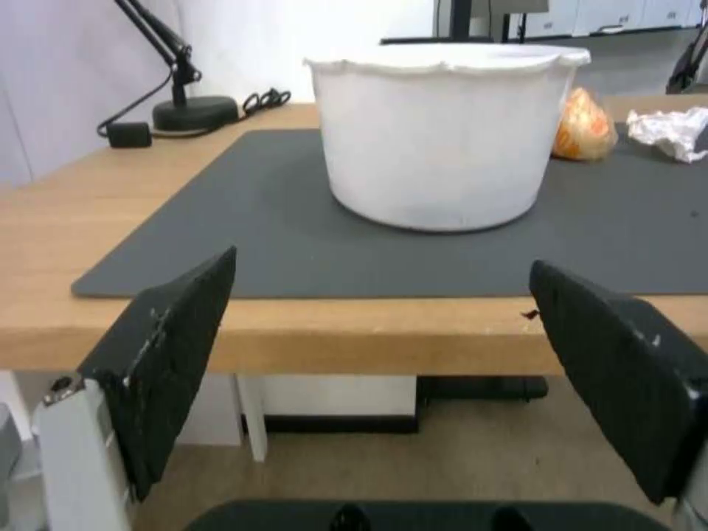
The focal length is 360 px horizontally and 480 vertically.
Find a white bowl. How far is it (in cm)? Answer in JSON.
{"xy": [439, 133], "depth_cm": 22.3}
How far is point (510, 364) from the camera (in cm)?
19.3
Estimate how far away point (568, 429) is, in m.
1.11
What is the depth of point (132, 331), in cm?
8.0
